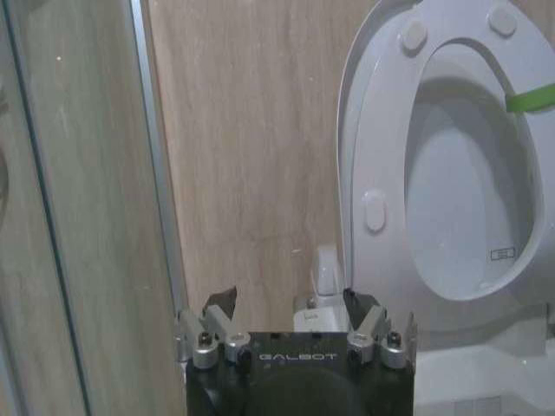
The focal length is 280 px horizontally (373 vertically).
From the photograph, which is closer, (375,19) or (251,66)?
(375,19)

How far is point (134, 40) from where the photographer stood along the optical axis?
2.302ft

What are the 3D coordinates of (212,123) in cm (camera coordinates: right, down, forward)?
(-17.9, -17.9, 75.6)

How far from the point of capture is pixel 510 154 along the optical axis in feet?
1.499

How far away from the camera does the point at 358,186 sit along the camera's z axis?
17.98 inches

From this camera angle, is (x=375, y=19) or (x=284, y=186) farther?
(x=284, y=186)

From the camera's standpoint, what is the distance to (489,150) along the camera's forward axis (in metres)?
0.479

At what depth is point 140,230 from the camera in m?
0.734

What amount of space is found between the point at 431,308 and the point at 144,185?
691 millimetres

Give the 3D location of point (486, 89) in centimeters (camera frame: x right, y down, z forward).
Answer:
(35.4, -15.6, 46.9)

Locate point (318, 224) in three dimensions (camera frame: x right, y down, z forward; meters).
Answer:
(0.114, 0.025, 0.802)

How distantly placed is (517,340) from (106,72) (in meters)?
0.890

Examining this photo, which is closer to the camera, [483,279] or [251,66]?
[483,279]

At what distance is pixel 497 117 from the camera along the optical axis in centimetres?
46.5

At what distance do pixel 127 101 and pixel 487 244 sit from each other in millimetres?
800

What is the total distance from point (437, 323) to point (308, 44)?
1.911 ft

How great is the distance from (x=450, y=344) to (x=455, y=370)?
0.102 feet

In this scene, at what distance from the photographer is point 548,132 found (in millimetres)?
443

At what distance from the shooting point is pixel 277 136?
763mm

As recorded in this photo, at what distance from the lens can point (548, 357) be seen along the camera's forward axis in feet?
1.465

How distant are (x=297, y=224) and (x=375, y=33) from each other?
415 millimetres
